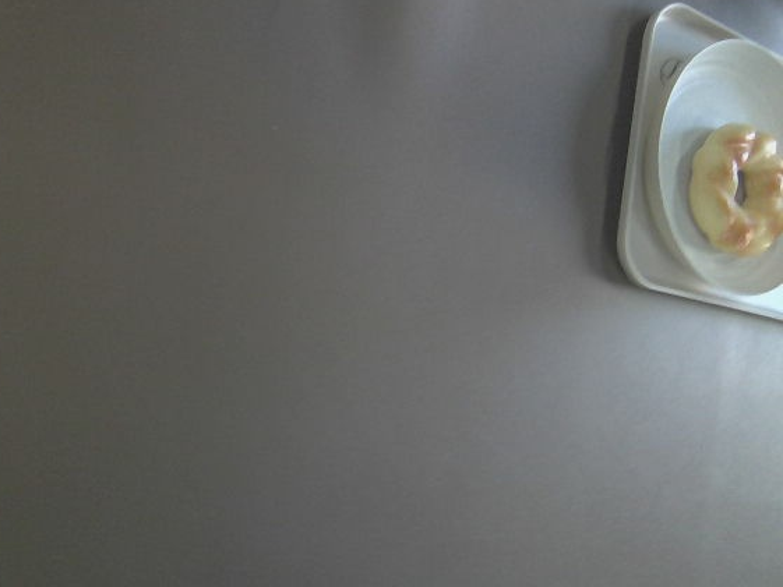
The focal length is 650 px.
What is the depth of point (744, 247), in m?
0.493
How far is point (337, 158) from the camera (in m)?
0.361
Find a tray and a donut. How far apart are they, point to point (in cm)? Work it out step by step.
Tray: at (679, 32), depth ≈ 48.0 cm
Donut: at (737, 216), depth ≈ 48.2 cm
Offset in the image plane ≈ 14.4 cm
Depth offset = 48.2 - 48.0 = 0.2 cm
Total distance = √(offset in the image plane² + depth offset²) = √(14.4² + 0.2²) = 14.4 cm
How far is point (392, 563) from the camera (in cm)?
38.5
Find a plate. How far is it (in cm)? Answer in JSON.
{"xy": [732, 84], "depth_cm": 50.3}
